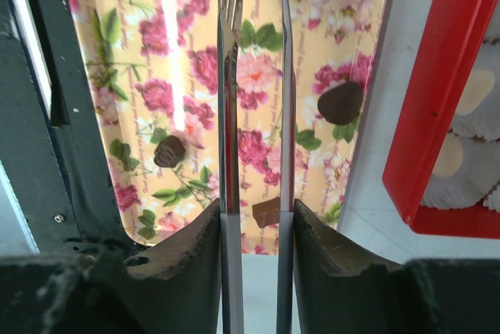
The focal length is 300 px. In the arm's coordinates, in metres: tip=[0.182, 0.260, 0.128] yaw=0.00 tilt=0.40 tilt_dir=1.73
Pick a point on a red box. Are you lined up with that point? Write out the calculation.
Red box: pixel (458, 19)
Spot straight below the gripper: (267, 123)
Offset right in the picture ≈ 0.114 m
Offset up in the picture ≈ 0.080 m
Picture right, in the arm's axes = (cos(yaw), sin(yaw)) = (cos(0.00), sin(0.00)) = (1.000, 0.000)
Picture up, in the arm's axes = (-sin(yaw), cos(yaw)) = (0.000, 1.000)
Move = offset right · picture right + offset up · picture up = 0.114 · (1.000, 0.000) + 0.080 · (0.000, 1.000) = (0.114, 0.080) m
Goal = tip + move = (0.182, 0.260) + (0.114, 0.080) = (0.296, 0.340) m
Distance to move = √(0.114² + 0.080²) = 0.139 m
Lined up (within 0.02 m)? 0.139 ≥ 0.02, so no
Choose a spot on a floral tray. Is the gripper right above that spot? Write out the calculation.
Floral tray: pixel (148, 40)
Spot straight below the gripper: (267, 123)
Offset right in the picture ≈ -0.090 m
Offset up in the picture ≈ 0.066 m
Picture right, in the arm's axes = (cos(yaw), sin(yaw)) = (cos(0.00), sin(0.00)) = (1.000, 0.000)
Picture up, in the arm's axes = (-sin(yaw), cos(yaw)) = (0.000, 1.000)
Move = offset right · picture right + offset up · picture up = -0.090 · (1.000, 0.000) + 0.066 · (0.000, 1.000) = (-0.090, 0.066) m
Goal = tip + move = (0.182, 0.260) + (-0.090, 0.066) = (0.092, 0.326) m
Distance to move = √((-0.090)² + 0.066²) = 0.112 m
Lined up (within 0.02 m)? 0.112 ≥ 0.02, so no
